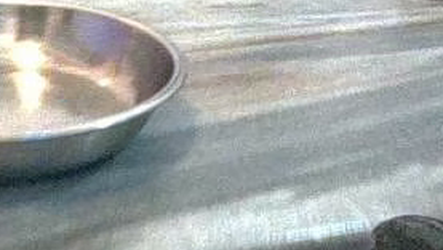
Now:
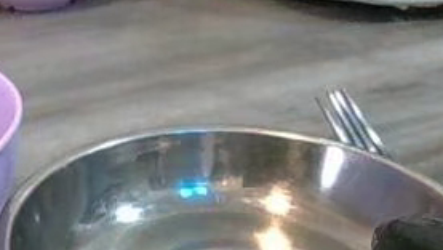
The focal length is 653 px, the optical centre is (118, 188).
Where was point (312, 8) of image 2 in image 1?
out of view
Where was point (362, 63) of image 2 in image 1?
out of view
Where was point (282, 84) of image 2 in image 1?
out of view
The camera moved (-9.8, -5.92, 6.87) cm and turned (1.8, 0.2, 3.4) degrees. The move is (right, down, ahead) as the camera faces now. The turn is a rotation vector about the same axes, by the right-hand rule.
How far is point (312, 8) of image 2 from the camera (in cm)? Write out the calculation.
Match in image 1: out of view, so can't triangulate
Depth ≈ 57.7 cm
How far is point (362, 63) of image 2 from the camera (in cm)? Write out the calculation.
Match in image 1: out of view, so can't triangulate
Depth ≈ 44.7 cm
